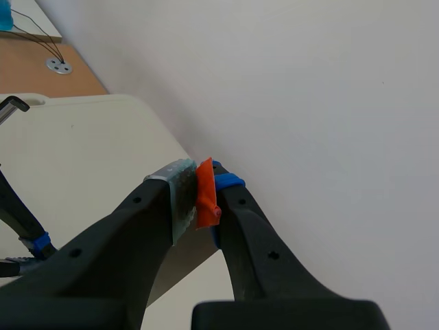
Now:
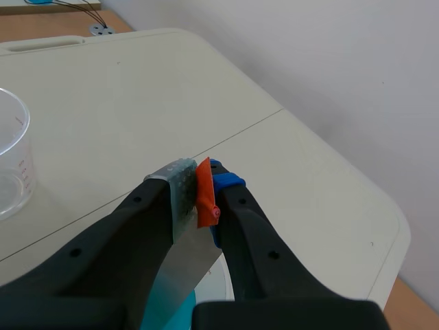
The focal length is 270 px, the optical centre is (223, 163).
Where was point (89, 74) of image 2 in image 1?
[45, 135]
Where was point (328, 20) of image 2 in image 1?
[248, 114]
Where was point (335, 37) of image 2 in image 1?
[251, 127]
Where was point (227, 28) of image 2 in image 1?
[173, 95]
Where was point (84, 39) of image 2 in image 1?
[44, 99]
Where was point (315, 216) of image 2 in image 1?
[210, 270]
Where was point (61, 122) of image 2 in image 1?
[15, 178]
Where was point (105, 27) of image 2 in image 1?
[63, 62]
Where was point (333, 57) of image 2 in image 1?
[249, 140]
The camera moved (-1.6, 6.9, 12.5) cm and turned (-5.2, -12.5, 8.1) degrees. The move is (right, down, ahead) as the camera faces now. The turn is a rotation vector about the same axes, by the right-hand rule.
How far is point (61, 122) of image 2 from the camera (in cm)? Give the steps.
In image 1: (15, 178)
Lens distortion: too large to triangulate
Depth by eye ≈ 31.0 cm
